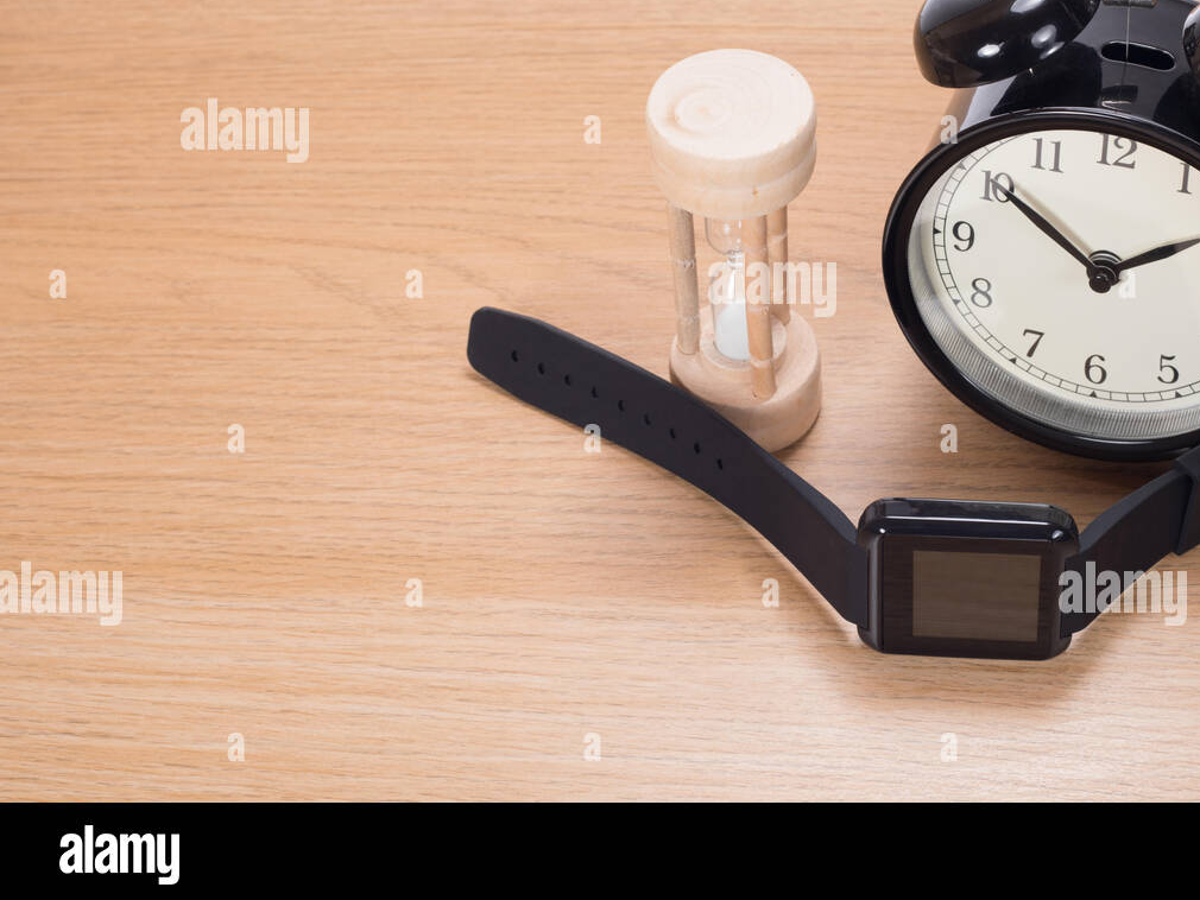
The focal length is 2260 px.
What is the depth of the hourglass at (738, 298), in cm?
52.9
